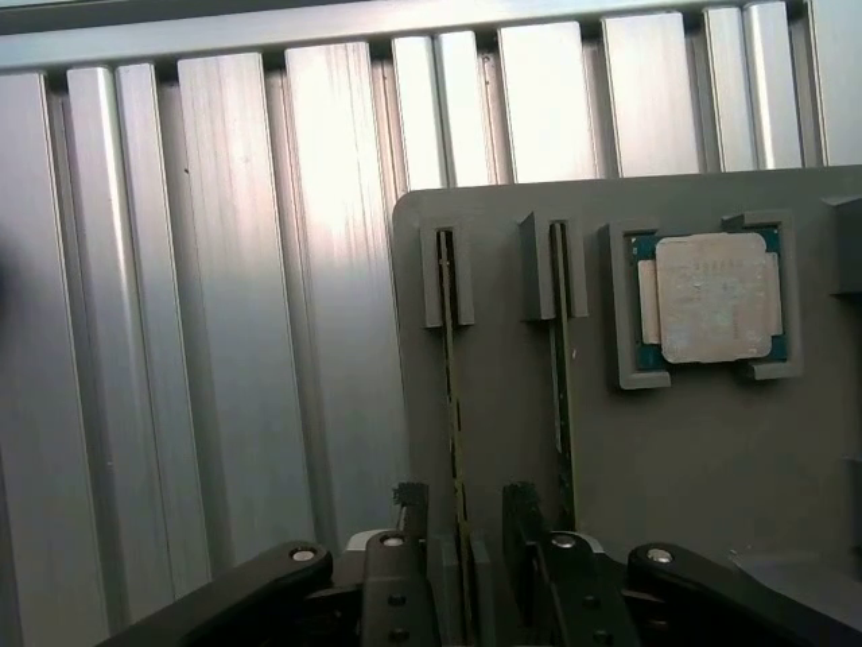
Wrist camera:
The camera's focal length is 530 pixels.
Judging by the image, how wide do you think the square silver processor is?
=> From the image, the width of the square silver processor is estimated at 1.6 inches.
How far is the square silver processor from me, looking through this camera?
=> From the lens, the square silver processor is about 7.0 inches away.
